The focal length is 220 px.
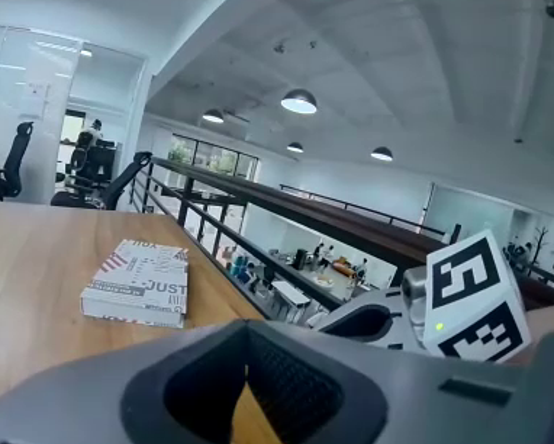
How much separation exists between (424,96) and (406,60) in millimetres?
1101

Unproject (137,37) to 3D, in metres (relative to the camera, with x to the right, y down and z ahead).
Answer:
(-1.835, -2.595, 2.020)

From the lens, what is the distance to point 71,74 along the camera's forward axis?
66.41 inches

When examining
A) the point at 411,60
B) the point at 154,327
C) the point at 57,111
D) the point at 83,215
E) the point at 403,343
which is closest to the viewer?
the point at 403,343

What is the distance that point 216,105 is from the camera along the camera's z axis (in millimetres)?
5324

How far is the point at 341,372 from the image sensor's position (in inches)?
2.41

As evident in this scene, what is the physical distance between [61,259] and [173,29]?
363.0 cm

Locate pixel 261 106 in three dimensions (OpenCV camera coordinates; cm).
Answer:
(-33.6, -311.0, 542.1)

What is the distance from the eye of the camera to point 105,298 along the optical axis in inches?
10.31

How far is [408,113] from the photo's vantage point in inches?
170.05

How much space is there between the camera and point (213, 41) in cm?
151.3

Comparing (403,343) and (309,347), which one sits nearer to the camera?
(309,347)

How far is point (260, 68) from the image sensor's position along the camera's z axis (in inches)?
149.01

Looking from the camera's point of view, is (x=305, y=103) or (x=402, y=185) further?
(x=402, y=185)

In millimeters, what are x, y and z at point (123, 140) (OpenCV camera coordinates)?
(-2173, -1188, 2520)

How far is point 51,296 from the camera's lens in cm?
23.7

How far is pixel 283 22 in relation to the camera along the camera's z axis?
97.30 inches

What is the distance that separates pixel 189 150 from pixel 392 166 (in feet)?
18.00

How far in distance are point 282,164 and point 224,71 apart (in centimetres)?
315.3

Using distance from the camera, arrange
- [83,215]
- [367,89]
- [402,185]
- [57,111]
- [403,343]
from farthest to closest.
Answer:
1. [402,185]
2. [367,89]
3. [57,111]
4. [83,215]
5. [403,343]

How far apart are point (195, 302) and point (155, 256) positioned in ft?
0.48

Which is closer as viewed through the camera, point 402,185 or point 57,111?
point 57,111

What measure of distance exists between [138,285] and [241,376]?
32.5cm
